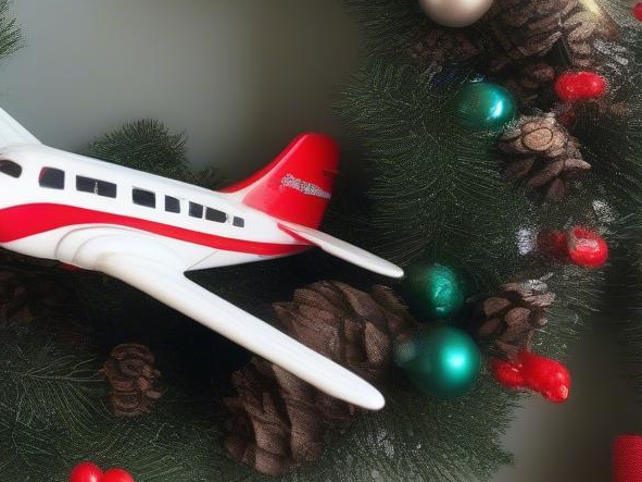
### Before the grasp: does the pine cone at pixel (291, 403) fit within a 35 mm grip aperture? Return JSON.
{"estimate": false}

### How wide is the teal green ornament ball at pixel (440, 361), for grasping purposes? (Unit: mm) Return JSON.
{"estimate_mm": 38}

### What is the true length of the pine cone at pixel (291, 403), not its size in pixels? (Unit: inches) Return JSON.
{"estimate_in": 3.9}

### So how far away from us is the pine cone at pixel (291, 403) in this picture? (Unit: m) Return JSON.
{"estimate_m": 0.608}

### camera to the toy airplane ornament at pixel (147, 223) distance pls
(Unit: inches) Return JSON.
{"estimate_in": 23.3}

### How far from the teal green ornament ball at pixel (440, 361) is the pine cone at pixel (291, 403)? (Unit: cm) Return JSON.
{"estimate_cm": 6.8}

